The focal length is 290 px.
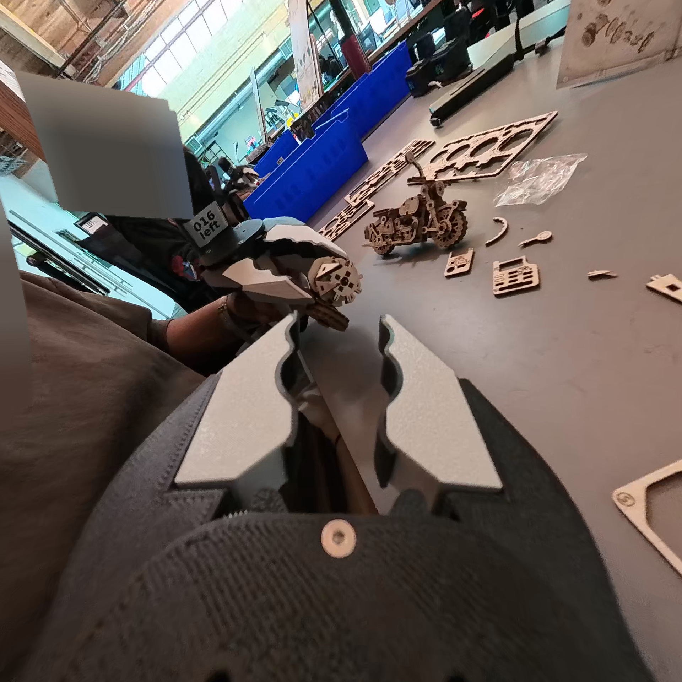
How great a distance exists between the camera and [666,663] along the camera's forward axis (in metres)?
0.09

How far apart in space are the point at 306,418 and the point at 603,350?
20.8cm

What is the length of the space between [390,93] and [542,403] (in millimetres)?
1001

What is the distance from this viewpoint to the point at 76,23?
364.2cm

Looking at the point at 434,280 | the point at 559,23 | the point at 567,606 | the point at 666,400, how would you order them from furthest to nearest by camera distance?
the point at 559,23 > the point at 434,280 > the point at 666,400 > the point at 567,606

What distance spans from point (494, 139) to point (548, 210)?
185mm

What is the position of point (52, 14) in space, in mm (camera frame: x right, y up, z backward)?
(-3372, 3821, -3347)

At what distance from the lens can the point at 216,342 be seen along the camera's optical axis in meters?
0.40

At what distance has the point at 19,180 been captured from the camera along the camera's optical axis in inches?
164.04

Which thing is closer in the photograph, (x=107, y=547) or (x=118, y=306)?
(x=107, y=547)

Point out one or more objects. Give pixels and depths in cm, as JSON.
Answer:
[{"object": "blue bin", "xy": [306, 166], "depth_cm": 60.3}, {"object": "built wooden motorcycle", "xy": [417, 221], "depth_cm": 28.5}]

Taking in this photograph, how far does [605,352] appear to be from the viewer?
149 mm

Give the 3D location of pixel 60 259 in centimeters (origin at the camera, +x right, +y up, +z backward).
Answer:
(-71.7, 20.7, -73.1)

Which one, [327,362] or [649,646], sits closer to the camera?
[649,646]

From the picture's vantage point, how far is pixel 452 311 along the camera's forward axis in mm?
230

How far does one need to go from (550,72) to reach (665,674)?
0.57m

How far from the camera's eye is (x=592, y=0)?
270 mm

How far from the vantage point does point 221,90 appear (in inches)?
190.19
